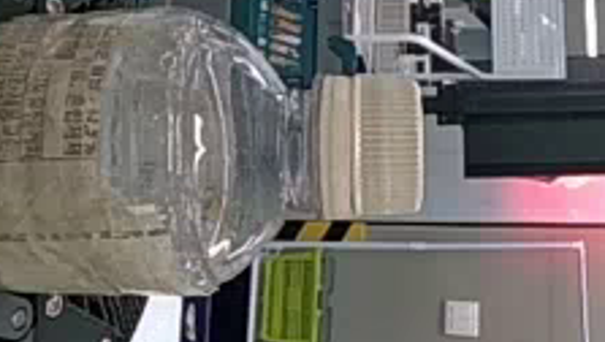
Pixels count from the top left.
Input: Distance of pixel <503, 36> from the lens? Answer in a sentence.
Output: The distance between the lens and pixel <503, 36> is 1.56 metres.
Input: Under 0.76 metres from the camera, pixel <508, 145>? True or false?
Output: false
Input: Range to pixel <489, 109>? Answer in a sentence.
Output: The distance from the camera to pixel <489, 109> comes out to 1.51 metres.
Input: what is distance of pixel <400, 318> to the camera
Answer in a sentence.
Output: The depth of pixel <400, 318> is 2.23 metres.
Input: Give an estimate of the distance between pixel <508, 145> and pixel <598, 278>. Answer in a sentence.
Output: Measured point to point, pixel <508, 145> and pixel <598, 278> are 0.85 metres apart.
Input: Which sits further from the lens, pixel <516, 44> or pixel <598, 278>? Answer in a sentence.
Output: Comparing pixel <516, 44> and pixel <598, 278>, the more distant object is pixel <598, 278>.
